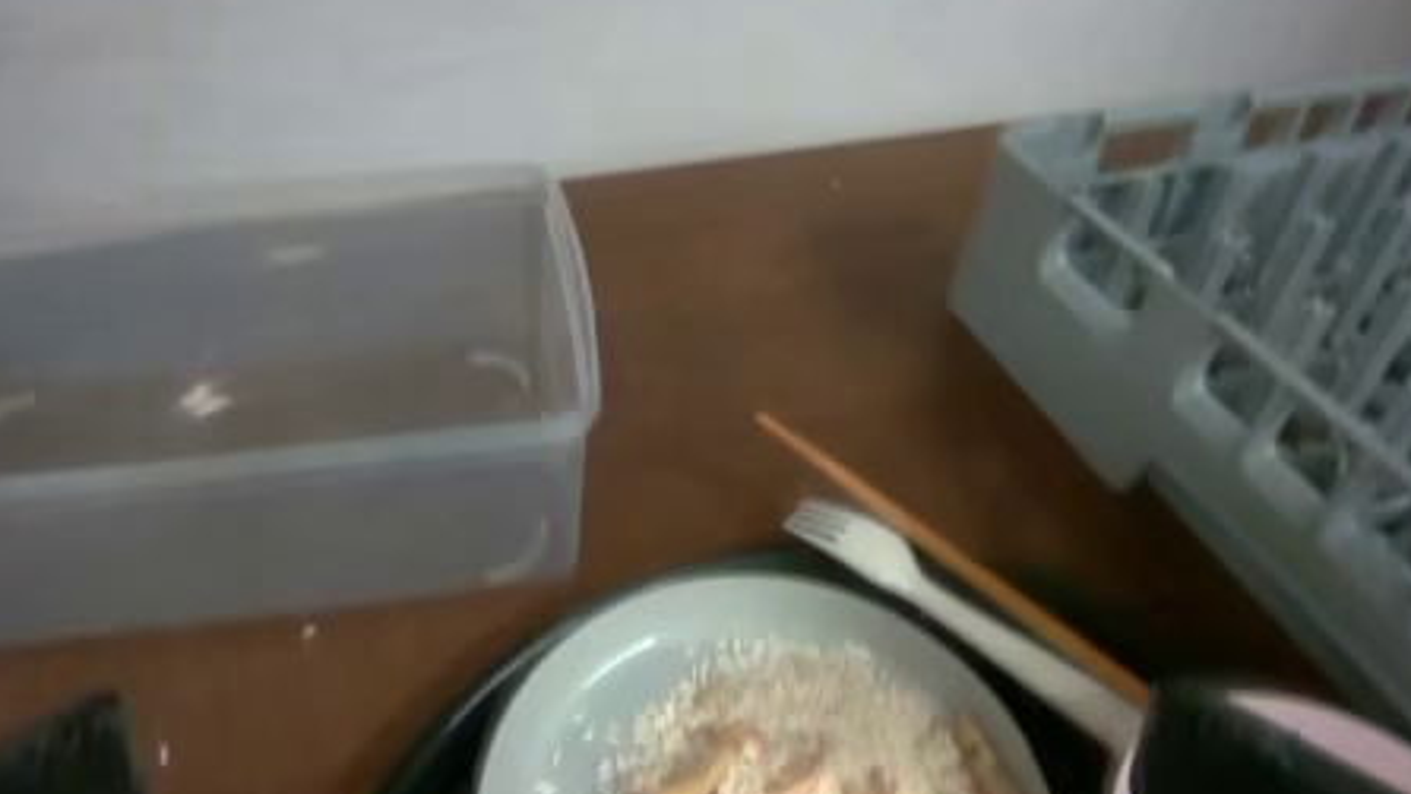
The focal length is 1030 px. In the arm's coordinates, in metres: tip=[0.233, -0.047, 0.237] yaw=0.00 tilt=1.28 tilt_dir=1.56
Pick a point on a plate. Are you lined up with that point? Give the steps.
Plate: at (542, 770)
Going straight down, the gripper lands: below the picture
Error right in the picture ≈ -0.026 m
Error up in the picture ≈ 0.114 m
Picture right, in the arm's axes = (cos(yaw), sin(yaw)) = (cos(0.00), sin(0.00)) = (1.000, 0.000)
Picture up, in the arm's axes = (-sin(yaw), cos(yaw)) = (0.000, 1.000)
Move = error right * picture right + error up * picture up = -0.026 * (1.000, 0.000) + 0.114 * (0.000, 1.000) = (-0.026, 0.114) m
Goal = tip + move = (0.233, -0.047) + (-0.026, 0.114) = (0.207, 0.067) m
Distance to move = sqrt((-0.026)^2 + 0.114^2) = 0.117 m
Lined up (within 0.02 m)? 0.117 >= 0.02, so no
